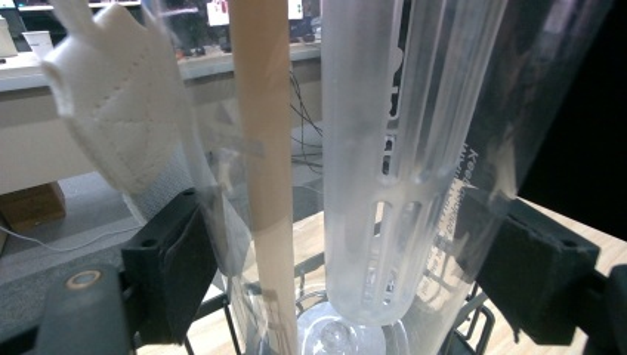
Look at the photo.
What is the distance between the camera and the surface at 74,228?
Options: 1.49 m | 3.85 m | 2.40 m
1.49 m
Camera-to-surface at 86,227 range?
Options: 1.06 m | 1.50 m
1.50 m
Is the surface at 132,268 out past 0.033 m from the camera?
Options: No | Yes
Yes
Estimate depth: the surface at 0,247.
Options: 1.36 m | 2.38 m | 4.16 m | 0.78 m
1.36 m
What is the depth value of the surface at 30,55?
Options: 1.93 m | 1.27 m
1.27 m
